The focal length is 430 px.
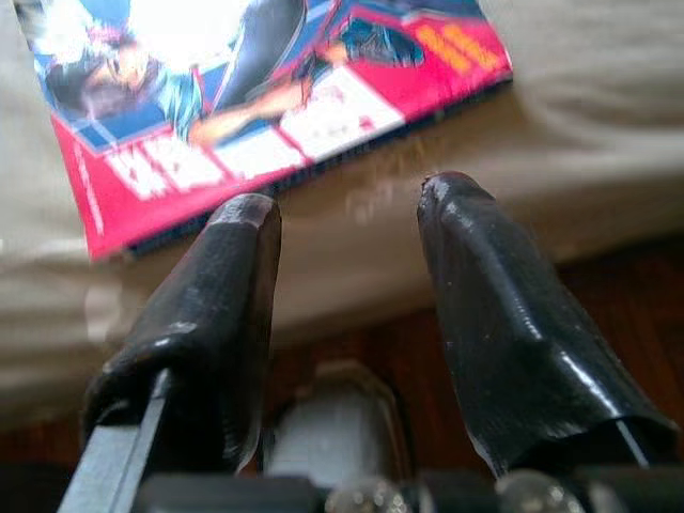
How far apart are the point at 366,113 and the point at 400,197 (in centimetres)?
4.0

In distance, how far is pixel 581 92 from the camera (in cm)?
19.5

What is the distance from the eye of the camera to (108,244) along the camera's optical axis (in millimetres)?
207

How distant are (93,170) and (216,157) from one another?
66mm

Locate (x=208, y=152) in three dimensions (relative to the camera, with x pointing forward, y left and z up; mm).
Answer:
(202, 61, 48)

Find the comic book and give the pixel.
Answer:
[268, 96]

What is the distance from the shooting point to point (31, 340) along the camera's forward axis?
0.740ft

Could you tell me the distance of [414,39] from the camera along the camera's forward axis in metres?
0.192

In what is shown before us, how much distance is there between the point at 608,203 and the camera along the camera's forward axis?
0.681 feet

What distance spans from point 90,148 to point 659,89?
271 mm

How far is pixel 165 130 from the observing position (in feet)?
0.683

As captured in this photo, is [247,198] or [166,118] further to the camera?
[166,118]

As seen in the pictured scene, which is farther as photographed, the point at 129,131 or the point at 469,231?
the point at 129,131

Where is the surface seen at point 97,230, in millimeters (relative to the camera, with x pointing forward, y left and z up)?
(209, 118, 12)

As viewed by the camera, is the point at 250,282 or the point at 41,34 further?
the point at 41,34

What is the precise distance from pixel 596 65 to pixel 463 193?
163 mm

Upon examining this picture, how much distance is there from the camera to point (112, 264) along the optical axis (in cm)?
21.1

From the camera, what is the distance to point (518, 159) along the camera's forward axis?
0.198 m
